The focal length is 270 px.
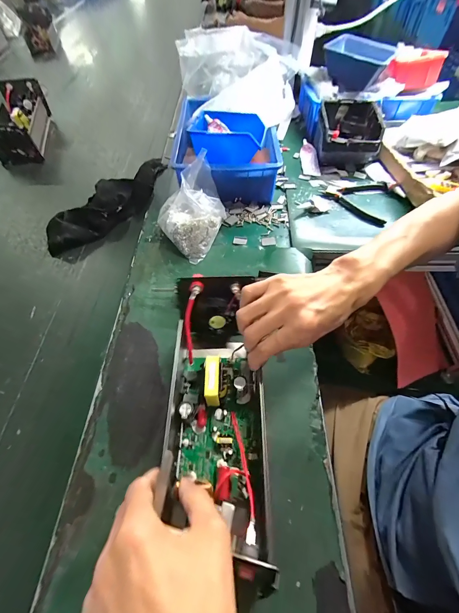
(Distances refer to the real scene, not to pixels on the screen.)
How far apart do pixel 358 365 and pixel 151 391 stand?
39.23 inches

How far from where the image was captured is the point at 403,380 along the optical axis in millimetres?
1068

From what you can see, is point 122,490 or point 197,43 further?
point 197,43

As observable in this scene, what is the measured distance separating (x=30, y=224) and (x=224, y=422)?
537 mm

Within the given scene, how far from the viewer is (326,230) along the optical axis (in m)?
0.495

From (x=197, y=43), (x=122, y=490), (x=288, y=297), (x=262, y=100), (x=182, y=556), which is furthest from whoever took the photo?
(x=262, y=100)

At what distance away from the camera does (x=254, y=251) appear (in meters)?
0.472

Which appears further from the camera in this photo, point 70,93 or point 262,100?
point 70,93

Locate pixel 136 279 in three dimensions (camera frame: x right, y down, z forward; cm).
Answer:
(-15.3, -4.5, 43.8)

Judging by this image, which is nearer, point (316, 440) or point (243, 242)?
point (316, 440)

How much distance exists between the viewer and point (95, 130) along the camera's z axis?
75.7cm

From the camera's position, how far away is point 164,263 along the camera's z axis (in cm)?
45.3

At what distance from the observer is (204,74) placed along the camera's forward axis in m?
0.621

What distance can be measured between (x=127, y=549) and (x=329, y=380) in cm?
116.4

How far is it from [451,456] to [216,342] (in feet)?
1.022

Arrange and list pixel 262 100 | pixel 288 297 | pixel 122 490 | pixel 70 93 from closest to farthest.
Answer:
pixel 288 297
pixel 122 490
pixel 262 100
pixel 70 93

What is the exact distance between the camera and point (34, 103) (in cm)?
70.1

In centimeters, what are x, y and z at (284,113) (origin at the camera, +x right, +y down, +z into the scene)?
(12.3, -42.8, 59.1)

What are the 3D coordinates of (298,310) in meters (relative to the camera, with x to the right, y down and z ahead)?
(0.063, 0.004, 0.243)

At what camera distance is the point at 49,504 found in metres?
0.425

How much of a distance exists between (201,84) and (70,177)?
380mm

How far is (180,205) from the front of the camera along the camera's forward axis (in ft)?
1.483

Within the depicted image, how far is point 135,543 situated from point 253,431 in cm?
16.9
